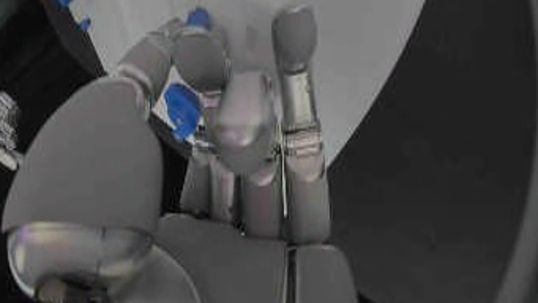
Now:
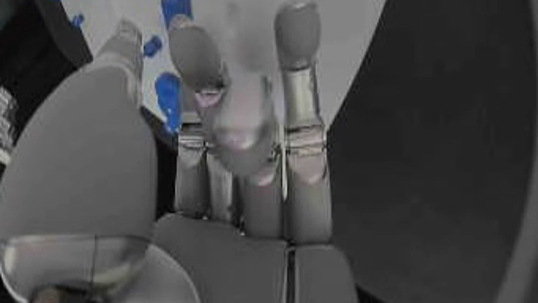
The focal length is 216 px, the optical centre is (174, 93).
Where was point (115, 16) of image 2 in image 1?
[126, 26]
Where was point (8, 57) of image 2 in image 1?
[11, 53]
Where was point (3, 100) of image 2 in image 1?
[6, 104]
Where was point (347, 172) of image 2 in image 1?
[356, 190]
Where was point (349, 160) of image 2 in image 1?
[358, 179]
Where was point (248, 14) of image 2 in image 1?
[269, 40]
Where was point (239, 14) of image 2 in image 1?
[259, 39]
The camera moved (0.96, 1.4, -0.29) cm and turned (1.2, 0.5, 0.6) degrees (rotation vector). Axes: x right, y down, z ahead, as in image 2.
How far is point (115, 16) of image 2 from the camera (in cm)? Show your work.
Match in image 1: (126, 26)
Lens distortion: too large to triangulate
Estimated depth ≈ 20.8 cm
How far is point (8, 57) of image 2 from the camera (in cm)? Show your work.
Match in image 1: (11, 53)
Lens distortion: too large to triangulate
Estimated depth ≈ 100.9 cm
